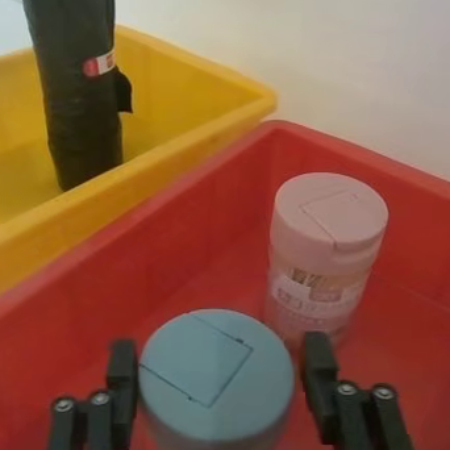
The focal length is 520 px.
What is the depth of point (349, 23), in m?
0.347
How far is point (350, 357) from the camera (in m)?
0.267
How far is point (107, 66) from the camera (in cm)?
31.3
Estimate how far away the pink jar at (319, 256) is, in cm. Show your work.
True size ≈ 4.6 cm
Edge pixels: (268, 254), (375, 259)
Size in pixels = sqrt((375 - 268)^2 + (259 - 254)^2) = 107 px
Depth = focal length * true size / size in pixels = 520 * 4.6 / 107 = 22.4 cm
